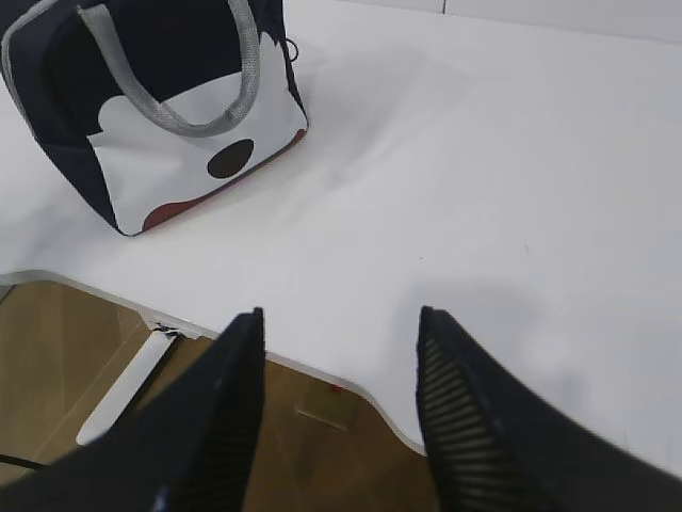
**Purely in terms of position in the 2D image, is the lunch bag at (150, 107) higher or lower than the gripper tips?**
higher

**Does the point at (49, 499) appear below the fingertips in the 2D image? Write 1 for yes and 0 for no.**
1

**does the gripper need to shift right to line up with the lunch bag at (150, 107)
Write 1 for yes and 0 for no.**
0

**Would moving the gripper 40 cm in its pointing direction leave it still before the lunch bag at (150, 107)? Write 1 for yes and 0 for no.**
0

